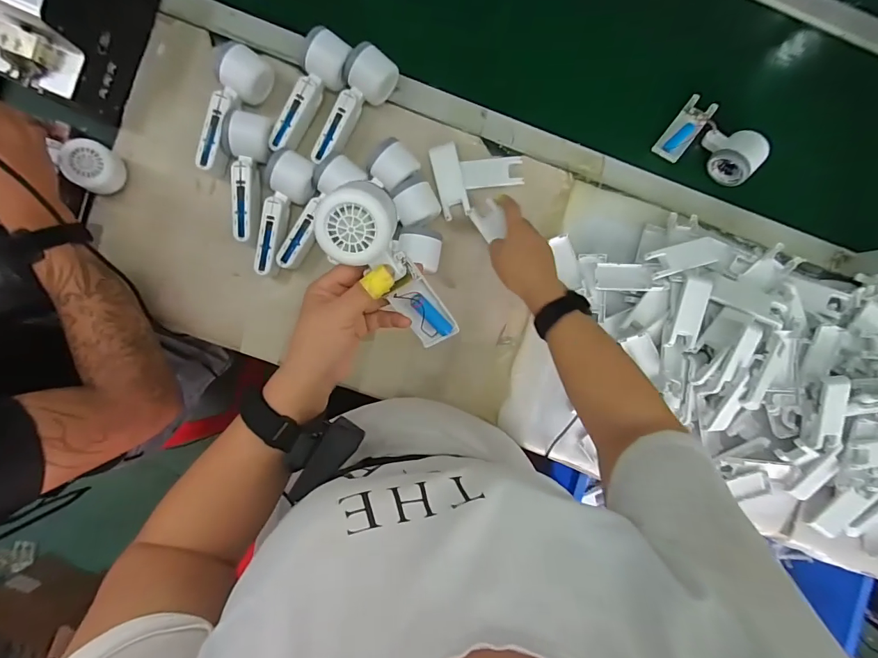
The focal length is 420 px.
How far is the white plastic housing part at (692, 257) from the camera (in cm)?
60.0
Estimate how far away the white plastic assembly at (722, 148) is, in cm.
60.3
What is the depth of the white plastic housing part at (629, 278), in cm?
59.6
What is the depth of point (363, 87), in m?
0.541
